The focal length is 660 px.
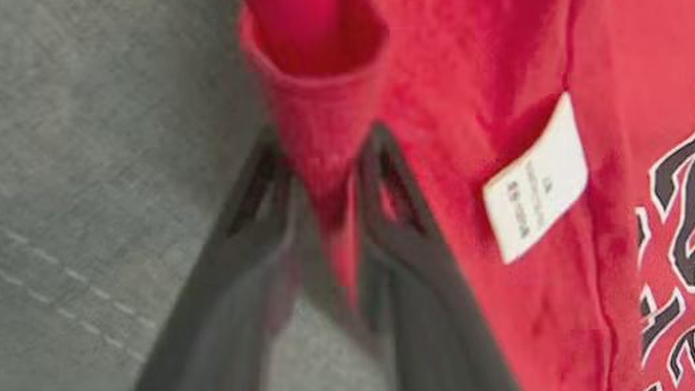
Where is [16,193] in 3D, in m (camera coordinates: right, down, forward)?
(-0.052, 0.000, 0.101)

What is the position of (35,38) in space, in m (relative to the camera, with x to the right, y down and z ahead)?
(-0.044, -0.022, 0.089)

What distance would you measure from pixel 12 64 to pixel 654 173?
7.39 inches

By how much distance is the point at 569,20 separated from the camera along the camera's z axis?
136 mm

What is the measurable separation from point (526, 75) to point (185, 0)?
7.3cm

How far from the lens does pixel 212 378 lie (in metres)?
0.066

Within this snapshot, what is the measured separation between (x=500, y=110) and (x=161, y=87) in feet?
0.227

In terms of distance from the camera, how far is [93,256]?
114 millimetres

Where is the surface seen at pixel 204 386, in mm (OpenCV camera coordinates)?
(-14, 18, 65)

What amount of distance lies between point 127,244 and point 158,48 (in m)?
0.037

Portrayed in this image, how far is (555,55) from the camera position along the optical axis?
0.448ft

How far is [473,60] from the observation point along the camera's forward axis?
12.8 cm

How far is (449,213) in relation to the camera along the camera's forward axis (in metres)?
0.135

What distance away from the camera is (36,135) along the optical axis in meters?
0.097

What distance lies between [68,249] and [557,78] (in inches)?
4.02

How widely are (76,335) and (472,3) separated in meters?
0.097

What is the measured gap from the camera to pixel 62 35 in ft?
0.297

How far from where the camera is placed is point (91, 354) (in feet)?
0.417
